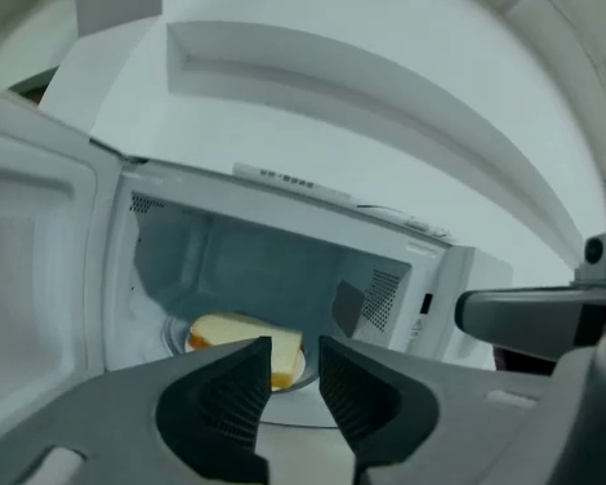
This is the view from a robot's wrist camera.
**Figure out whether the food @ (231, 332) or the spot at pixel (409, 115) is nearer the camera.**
Measured from the camera, the closer of the spot at pixel (409, 115) and the food @ (231, 332) is the food @ (231, 332).

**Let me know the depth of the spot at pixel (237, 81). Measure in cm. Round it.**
From where the picture was taken, the spot at pixel (237, 81) is about 48 centimetres away.

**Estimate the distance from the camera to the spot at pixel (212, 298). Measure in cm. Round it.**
The spot at pixel (212, 298) has a depth from the camera of 39 centimetres.

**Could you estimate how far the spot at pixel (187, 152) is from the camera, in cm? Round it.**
From the lens, the spot at pixel (187, 152) is about 47 centimetres away.

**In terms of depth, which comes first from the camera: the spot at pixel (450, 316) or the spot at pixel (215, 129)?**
Of the spot at pixel (450, 316) and the spot at pixel (215, 129), the one in front from the camera's view is the spot at pixel (450, 316).

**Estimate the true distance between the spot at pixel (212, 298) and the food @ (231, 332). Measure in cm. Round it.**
The direct distance between the spot at pixel (212, 298) and the food @ (231, 332) works out to 21 centimetres.

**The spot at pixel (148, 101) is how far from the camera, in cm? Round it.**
The spot at pixel (148, 101) is at a depth of 39 centimetres.

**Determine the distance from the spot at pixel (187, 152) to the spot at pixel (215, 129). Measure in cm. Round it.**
The segment joining the spot at pixel (187, 152) and the spot at pixel (215, 129) has a length of 10 centimetres.

